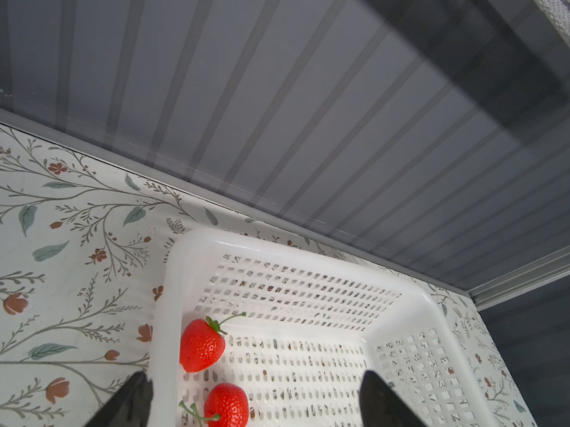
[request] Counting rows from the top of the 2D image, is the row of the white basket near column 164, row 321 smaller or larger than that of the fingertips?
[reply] Smaller
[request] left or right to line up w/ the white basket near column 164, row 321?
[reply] Left
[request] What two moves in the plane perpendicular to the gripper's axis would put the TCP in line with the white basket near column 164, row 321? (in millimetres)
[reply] 56 mm to the left, 46 mm down
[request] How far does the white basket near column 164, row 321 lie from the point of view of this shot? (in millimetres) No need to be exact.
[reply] 181 mm
